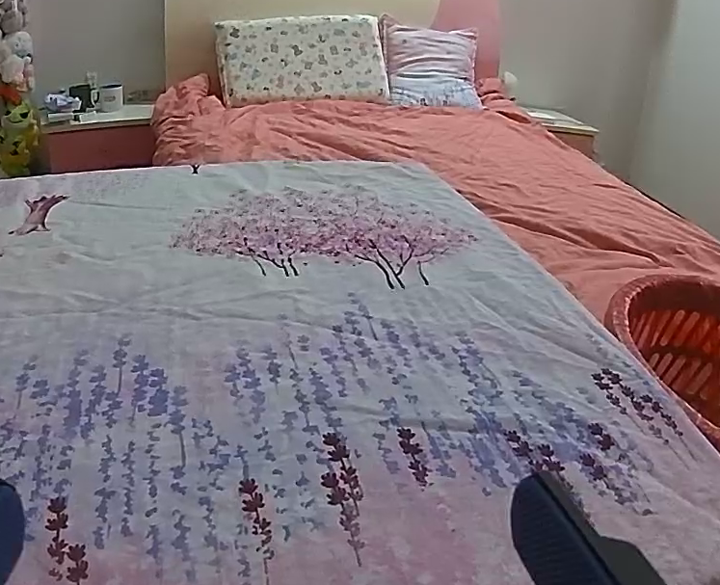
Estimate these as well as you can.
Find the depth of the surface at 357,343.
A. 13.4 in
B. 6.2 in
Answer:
A.
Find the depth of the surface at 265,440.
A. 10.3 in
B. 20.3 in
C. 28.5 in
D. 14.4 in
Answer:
A.
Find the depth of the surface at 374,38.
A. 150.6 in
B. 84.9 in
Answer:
B.
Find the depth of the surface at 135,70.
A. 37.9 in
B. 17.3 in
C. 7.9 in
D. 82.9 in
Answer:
D.
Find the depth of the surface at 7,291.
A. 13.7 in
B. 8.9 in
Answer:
A.
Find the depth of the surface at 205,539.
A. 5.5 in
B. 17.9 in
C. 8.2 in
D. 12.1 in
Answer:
C.
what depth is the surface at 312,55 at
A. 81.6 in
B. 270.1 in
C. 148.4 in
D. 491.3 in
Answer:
A.
